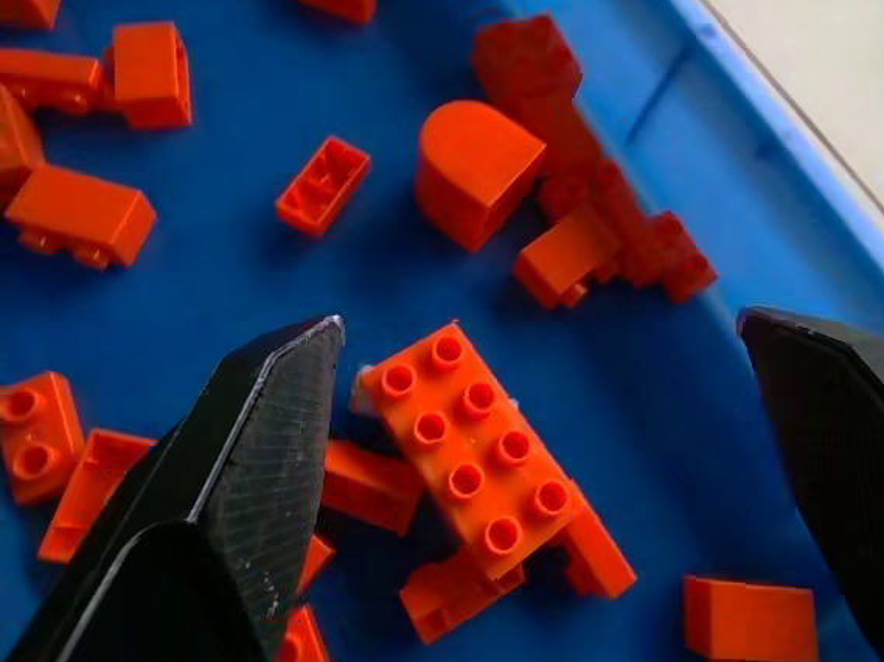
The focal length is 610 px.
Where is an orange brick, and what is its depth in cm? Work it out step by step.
Location: (39, 421)
Edges: (26, 381), (55, 497)
Size in pixels = sqrt((55 - 26)^2 + (497 - 381)^2) = 120 px
Physical size: about 3.0 cm
Distance from the camera = focal length * physical size / size in pixels = 610 * 3.0 / 120 = 15.2 cm
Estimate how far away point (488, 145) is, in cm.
17.8
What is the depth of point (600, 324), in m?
0.190
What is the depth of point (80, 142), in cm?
18.9
